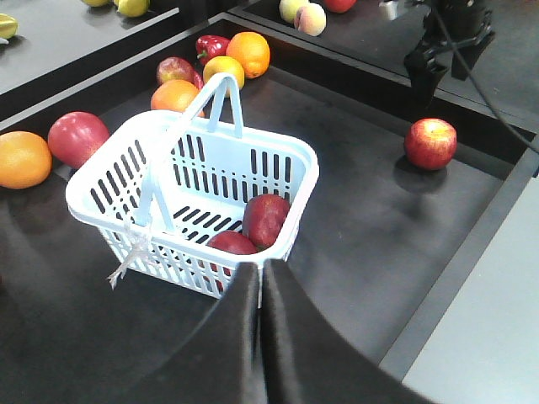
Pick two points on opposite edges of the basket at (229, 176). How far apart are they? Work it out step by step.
Physical size ≈ 26.5 cm
Edges: (108, 245), (295, 139)
Size in pixels = √((295 − 108)² + (245 − 139)²) = 215 px
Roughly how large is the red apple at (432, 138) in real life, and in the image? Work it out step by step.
Physical size ≈ 8.0 cm
Edges: (419, 167), (442, 120)
Size in pixels = √((442 − 419)² + (167 − 120)²) = 52 px
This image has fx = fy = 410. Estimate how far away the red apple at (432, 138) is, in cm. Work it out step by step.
Depth = focal length × physical size / size in pixels = 410 × 8.0 / 52 = 63.1 cm
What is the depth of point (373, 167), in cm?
69.9
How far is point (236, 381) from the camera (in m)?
0.062
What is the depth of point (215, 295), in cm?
52.6
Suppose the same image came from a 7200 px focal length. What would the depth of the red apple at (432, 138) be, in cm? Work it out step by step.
Depth = focal length × physical size / size in pixels = 7200 × 8.0 / 52 = 1107.7 cm
